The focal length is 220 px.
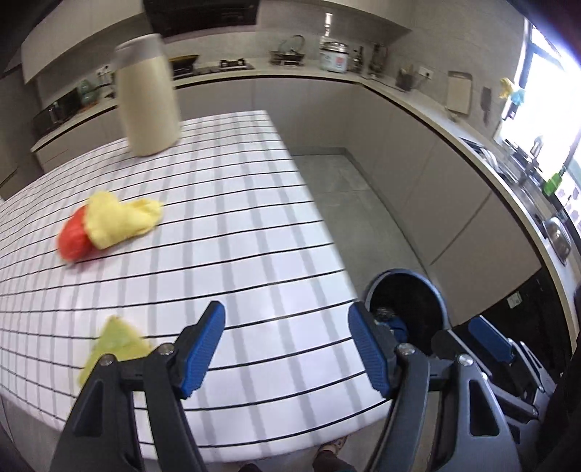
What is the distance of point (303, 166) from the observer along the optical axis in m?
1.86

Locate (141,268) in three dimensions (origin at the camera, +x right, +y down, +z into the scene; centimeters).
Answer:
(-17.7, 2.7, 23.4)

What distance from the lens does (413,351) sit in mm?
70

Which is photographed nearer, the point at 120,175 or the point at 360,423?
the point at 360,423

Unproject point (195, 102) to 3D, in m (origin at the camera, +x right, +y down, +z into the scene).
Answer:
(-0.642, -1.050, 1.267)

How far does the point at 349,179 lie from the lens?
179.6 centimetres

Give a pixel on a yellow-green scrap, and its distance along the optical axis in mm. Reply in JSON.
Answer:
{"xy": [114, 343], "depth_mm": 156}

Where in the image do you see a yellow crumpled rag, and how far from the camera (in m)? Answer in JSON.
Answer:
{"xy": [120, 217], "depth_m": 0.236}

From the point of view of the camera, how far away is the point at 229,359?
0.19 m

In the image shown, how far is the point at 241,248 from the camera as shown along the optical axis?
260 millimetres

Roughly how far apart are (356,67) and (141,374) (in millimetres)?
2385

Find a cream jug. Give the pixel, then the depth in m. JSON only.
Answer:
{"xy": [149, 97], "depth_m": 0.289}

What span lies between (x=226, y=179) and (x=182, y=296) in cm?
20.1

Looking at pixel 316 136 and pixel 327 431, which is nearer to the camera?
pixel 327 431

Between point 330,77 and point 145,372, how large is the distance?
1.91 meters

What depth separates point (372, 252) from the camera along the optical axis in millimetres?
1361

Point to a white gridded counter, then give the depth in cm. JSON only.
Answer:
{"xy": [232, 225], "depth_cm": 28.1}

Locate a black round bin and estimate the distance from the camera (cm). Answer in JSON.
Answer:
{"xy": [410, 305], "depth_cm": 53.6}

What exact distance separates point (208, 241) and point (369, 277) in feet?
3.86

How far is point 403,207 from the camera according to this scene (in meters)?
1.39

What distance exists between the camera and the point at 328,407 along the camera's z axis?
16.2cm

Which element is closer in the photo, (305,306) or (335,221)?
(305,306)
